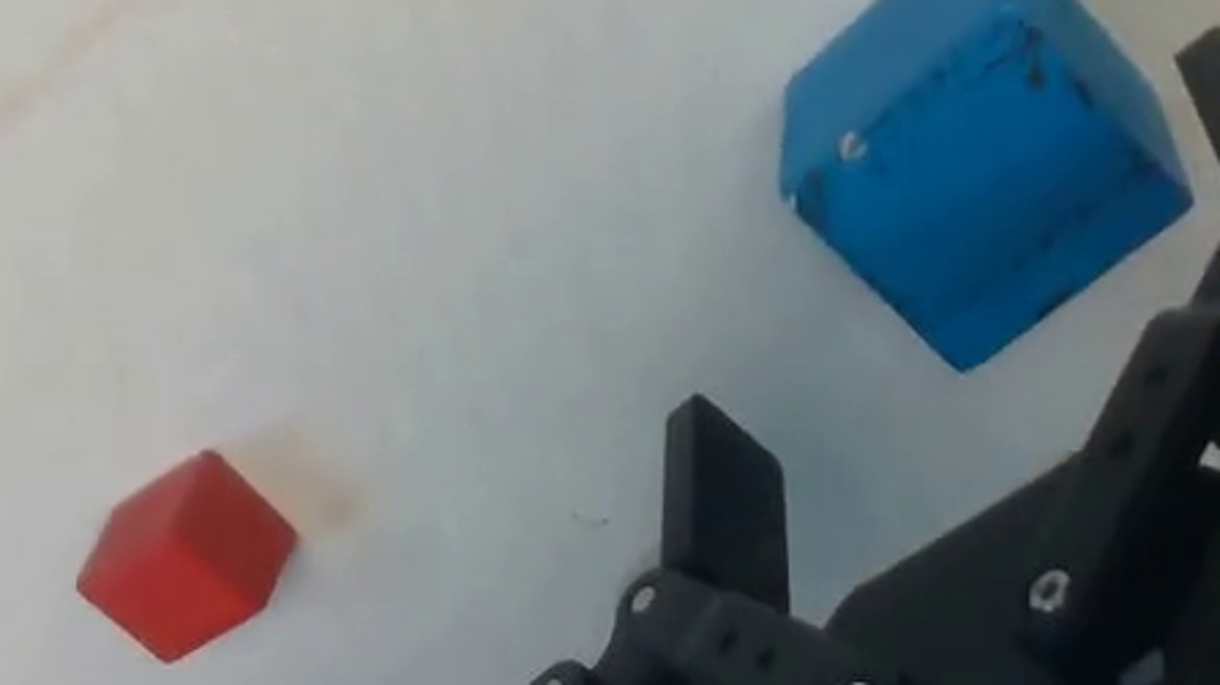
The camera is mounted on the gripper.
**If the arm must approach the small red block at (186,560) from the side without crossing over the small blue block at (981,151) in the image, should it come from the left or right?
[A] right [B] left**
B

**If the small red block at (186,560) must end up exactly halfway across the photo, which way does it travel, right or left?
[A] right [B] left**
A

